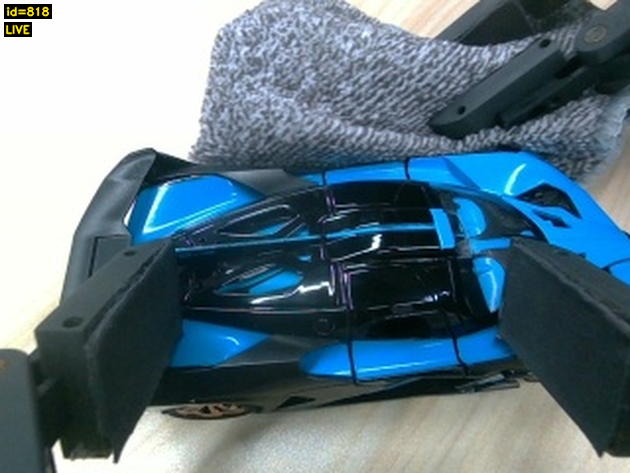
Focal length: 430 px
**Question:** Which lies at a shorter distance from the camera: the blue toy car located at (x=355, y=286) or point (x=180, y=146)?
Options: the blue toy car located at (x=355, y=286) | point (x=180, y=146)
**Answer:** the blue toy car located at (x=355, y=286)

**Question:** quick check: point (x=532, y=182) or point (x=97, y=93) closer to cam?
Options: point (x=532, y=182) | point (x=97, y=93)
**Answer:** point (x=532, y=182)

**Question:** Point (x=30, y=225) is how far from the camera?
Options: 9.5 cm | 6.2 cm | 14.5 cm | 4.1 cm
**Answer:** 14.5 cm

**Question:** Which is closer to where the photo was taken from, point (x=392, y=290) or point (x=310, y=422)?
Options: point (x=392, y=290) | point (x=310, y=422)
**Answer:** point (x=392, y=290)

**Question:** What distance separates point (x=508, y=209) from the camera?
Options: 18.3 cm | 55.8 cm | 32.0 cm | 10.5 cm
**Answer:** 10.5 cm

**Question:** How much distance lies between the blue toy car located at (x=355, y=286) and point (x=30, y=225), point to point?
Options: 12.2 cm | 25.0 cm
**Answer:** 12.2 cm

